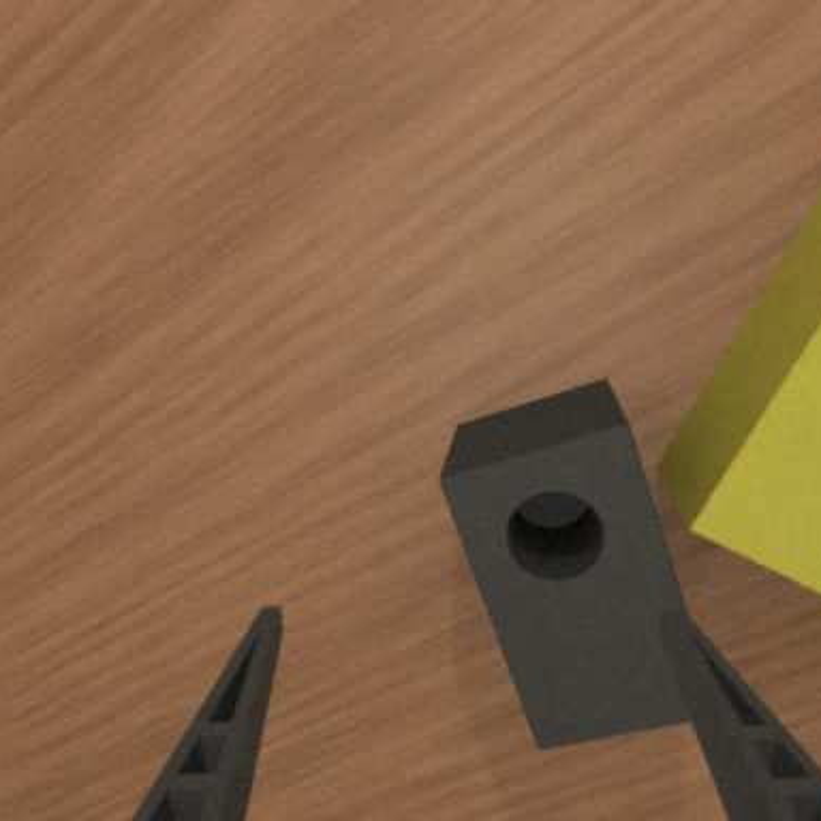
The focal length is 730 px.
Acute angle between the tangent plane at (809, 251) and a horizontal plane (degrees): 90°
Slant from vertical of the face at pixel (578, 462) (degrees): 90°
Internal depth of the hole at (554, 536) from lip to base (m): 0.029 meters
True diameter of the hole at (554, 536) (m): 0.021 meters
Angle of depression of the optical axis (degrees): 73°
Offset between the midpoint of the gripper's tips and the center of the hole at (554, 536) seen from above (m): 0.015 meters
